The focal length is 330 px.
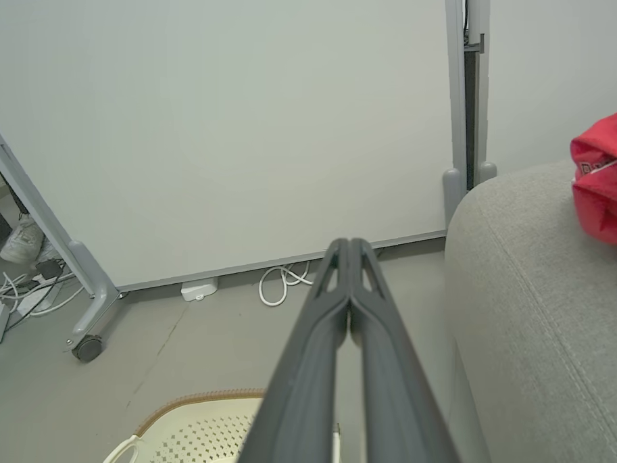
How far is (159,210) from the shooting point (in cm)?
83.7

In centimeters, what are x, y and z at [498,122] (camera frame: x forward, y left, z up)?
(64.6, -39.8, 23.1)

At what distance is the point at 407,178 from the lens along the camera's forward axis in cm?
73.2

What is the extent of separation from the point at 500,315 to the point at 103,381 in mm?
860

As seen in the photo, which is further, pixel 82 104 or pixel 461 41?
pixel 82 104

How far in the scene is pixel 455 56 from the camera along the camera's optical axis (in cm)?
59.3

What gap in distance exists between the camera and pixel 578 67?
0.565 metres

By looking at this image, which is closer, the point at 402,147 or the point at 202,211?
the point at 402,147

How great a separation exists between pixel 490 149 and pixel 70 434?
1.054 meters

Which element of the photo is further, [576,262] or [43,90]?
[43,90]

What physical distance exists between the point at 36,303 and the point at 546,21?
157.7 cm

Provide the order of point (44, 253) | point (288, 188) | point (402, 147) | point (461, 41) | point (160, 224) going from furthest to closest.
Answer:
point (44, 253)
point (160, 224)
point (288, 188)
point (402, 147)
point (461, 41)

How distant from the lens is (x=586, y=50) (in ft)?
1.795

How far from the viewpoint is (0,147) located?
30.78 inches

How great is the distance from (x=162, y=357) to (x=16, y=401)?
0.359 meters

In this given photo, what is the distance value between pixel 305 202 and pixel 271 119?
0.652 ft

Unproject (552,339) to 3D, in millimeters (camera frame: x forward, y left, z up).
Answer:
(225, -184, -82)

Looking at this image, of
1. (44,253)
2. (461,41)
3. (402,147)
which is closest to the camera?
(461,41)

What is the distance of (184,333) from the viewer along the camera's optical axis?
0.861 meters

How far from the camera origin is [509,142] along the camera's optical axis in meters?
0.665

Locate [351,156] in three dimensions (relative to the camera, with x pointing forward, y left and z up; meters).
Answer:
(0.717, -0.094, 0.165)

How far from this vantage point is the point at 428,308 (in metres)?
0.704
